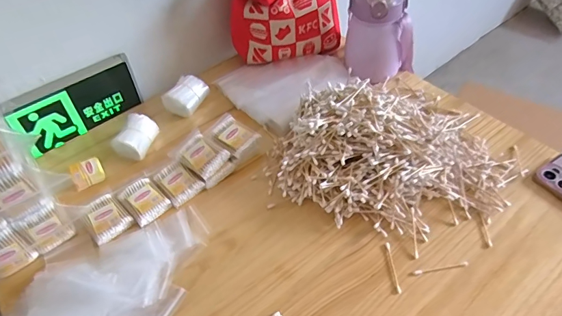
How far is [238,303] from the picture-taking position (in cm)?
53.1

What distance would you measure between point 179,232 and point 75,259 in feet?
0.484

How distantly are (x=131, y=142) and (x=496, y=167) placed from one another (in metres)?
0.578

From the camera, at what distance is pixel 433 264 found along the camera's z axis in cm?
53.6

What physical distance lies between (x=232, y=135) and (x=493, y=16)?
151.7 cm

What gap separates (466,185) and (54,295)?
583mm

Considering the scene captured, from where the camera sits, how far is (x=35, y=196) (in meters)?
0.550

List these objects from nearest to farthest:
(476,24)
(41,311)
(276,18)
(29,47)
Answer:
(41,311), (29,47), (276,18), (476,24)

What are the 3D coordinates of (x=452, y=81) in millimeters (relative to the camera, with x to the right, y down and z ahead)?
(762, -339, 1837)

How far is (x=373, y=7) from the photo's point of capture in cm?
69.5

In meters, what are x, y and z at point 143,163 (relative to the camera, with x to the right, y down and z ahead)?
(-0.237, 0.010, 0.709)

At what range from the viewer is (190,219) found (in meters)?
0.609

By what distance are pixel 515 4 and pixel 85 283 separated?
2048 millimetres

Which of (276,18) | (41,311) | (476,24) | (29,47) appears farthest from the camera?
(476,24)

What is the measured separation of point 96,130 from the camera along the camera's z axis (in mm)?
778

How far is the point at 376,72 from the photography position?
30.32 inches

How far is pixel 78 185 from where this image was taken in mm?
655

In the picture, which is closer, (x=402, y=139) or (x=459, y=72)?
(x=402, y=139)

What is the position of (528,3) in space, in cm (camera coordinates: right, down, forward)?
(115.0, -71.5, 191.5)

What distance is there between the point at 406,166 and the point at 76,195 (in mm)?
517

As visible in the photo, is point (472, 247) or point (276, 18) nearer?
point (472, 247)

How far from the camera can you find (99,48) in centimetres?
73.5

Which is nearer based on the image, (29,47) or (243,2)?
(29,47)
